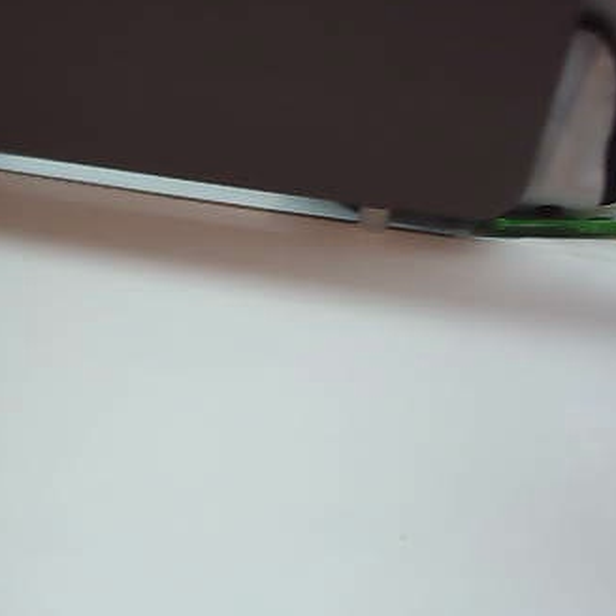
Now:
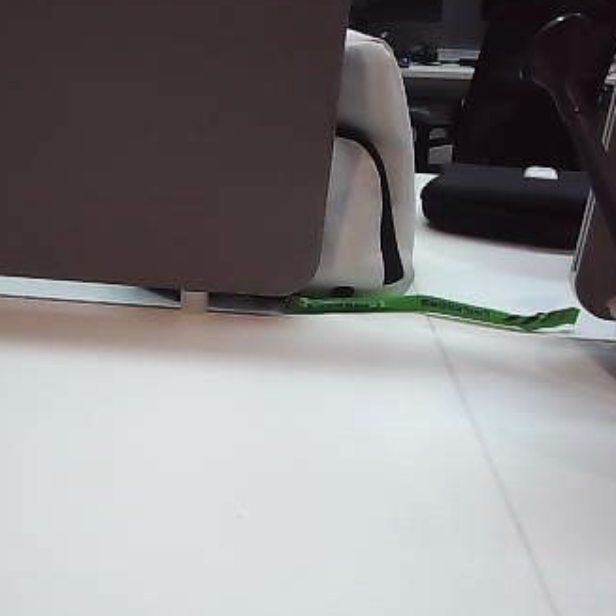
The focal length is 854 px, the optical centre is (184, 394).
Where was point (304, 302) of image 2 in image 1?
[501, 223]
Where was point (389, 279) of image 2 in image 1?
[606, 199]
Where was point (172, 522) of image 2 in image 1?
[331, 535]
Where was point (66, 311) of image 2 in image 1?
[235, 222]
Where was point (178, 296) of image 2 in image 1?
[356, 209]
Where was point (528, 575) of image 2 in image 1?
out of view
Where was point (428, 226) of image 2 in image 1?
out of view
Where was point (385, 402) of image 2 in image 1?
[581, 380]
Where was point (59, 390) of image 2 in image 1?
[223, 339]
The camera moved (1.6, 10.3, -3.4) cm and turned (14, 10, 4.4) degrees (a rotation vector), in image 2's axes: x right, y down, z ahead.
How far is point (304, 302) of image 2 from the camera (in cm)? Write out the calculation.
In image 1: (501, 223)
Lens distortion: small
Corrected for the turn = (501, 223) rotated by (-14, -10, -4.4) degrees = (330, 421)
Parallax in y = 421 - 302 = 119 px
Pixels from centre = 421 - 394 = 27 px
Depth = (focal length * move down - pixels from centre * move ahead) / parallax = (854 * 10.3 - 27 * (-3.4)) / 119 = (8796.2 - (-91.8)) / 119 = 8888 / 119 = 74.7 cm
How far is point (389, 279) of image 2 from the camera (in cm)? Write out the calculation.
In image 1: (606, 199)
Lens distortion: small
Corrected for the turn = (606, 199) rotated by (-14, -10, -4.4) degrees = (418, 393)
Parallax in y = 393 - 279 = 114 px
Pixels from centre = 393 - 394 = -1 px
Depth = (focal length * move down - pixels from centre * move ahead) / parallax = (854 * 10.3 - (-1) * (-3.4)) / 114 = (8796.2 - 3.4) / 114 = 8792.8 / 114 = 77.1 cm
